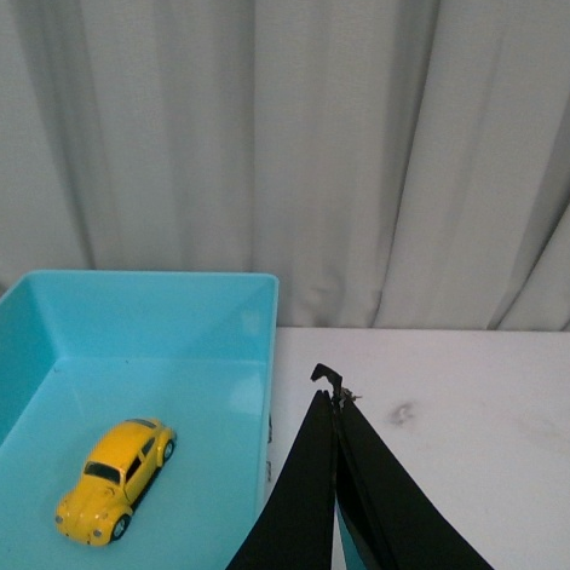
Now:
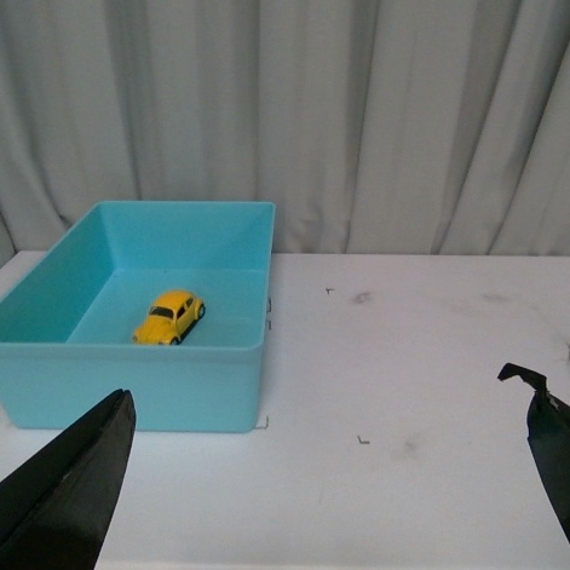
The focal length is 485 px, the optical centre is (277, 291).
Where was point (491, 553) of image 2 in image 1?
out of view
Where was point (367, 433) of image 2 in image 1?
hidden
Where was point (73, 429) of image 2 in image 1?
on the gripper
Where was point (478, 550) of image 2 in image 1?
out of view
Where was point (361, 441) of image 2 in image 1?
hidden
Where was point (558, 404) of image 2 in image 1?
on the gripper
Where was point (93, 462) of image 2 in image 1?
on the gripper
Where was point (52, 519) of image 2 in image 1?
on the gripper
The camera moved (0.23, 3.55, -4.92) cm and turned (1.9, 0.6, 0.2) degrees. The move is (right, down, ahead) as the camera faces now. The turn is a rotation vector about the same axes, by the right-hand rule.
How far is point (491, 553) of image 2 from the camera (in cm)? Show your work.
Match in image 1: out of view, so can't triangulate
Depth ≈ 33.8 cm
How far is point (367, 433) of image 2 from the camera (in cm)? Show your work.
Match in image 1: hidden, so can't triangulate
Depth ≈ 42.9 cm
